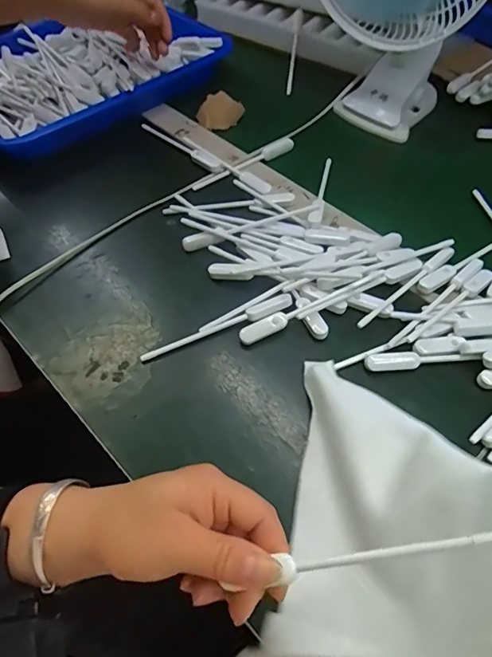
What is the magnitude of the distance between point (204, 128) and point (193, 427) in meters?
0.411

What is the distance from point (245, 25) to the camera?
71.5 cm

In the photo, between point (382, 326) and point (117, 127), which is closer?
point (382, 326)

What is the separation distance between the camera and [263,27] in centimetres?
69.8

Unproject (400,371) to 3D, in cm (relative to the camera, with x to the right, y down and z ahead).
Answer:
(13.0, 3.7, 39.2)

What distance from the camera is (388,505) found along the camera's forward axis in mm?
292

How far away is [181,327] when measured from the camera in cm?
41.3

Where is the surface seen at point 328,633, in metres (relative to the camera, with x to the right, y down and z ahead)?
(0.049, 0.181, 0.276)

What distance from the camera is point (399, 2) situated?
0.490 m

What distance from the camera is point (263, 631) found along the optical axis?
280 mm

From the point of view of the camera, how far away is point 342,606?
0.283 m

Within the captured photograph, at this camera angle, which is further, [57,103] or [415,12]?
[57,103]

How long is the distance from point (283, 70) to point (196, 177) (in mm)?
242

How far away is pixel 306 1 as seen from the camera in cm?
70.1

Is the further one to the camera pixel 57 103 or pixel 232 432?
pixel 57 103

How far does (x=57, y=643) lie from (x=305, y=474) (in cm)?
18.0

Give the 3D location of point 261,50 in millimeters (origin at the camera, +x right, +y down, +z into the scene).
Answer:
(22, -386, 647)

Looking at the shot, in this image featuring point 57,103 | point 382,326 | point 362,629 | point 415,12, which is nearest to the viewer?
point 362,629

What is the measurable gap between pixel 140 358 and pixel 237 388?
89 mm

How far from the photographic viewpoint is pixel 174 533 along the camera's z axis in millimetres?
237

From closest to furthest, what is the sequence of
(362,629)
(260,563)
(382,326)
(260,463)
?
(260,563), (362,629), (260,463), (382,326)

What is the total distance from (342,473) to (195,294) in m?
0.210

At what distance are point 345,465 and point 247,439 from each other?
76 mm
